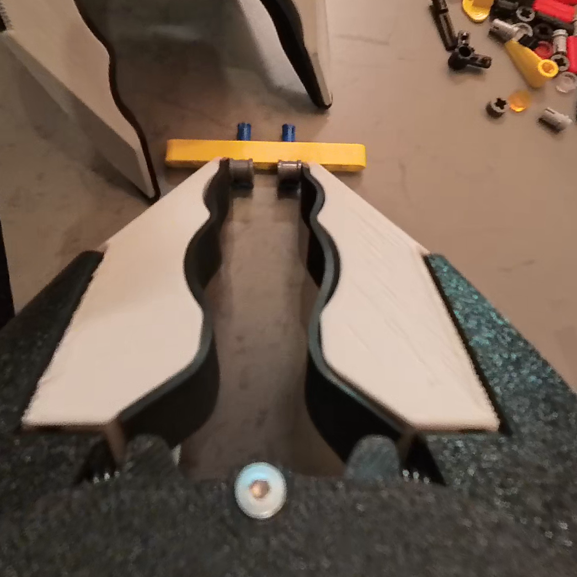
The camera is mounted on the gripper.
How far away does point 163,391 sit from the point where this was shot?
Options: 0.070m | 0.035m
0.070m

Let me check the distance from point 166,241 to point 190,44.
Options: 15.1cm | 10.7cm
10.7cm

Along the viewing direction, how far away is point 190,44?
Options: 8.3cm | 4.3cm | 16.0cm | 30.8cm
16.0cm

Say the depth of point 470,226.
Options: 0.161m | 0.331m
0.161m

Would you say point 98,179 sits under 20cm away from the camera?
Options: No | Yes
Yes

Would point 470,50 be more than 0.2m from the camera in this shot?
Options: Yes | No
No

